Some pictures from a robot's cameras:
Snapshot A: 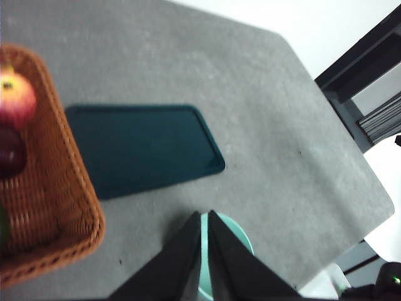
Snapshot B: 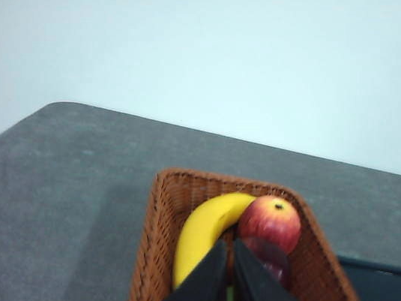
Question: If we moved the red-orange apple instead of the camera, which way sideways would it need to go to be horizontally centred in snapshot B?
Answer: left

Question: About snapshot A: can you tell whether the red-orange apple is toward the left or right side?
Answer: left

